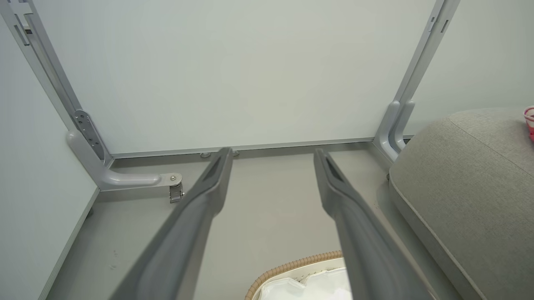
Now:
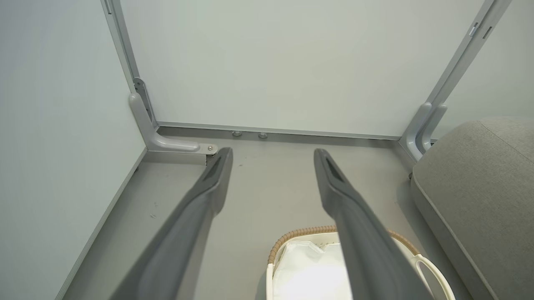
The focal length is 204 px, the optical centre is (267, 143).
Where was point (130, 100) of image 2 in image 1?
[68, 139]
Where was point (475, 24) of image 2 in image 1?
[432, 19]
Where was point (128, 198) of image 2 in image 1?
[83, 249]
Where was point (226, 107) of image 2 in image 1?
[187, 129]
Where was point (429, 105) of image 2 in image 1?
[397, 103]
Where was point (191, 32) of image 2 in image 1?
[133, 54]
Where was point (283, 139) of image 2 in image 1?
[255, 154]
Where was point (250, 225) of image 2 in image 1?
[226, 260]
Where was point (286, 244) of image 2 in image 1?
[261, 288]
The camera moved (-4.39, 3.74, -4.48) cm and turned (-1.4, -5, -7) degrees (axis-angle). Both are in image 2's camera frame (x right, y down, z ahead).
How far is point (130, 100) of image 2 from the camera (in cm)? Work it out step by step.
In image 1: (68, 139)
Lens distortion: too large to triangulate
Estimated depth: about 49.3 cm
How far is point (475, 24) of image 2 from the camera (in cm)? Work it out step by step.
In image 1: (432, 19)
Lens distortion: too large to triangulate
Estimated depth: about 53.7 cm
